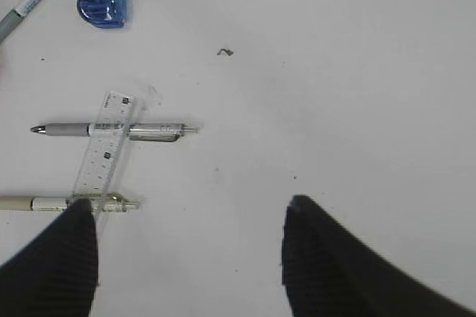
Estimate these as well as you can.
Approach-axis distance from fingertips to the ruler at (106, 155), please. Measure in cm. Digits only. 23.7
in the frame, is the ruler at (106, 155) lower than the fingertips no
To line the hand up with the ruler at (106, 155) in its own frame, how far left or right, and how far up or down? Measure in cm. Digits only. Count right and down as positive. -6.5, 11.5
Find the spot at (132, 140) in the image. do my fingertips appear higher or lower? lower
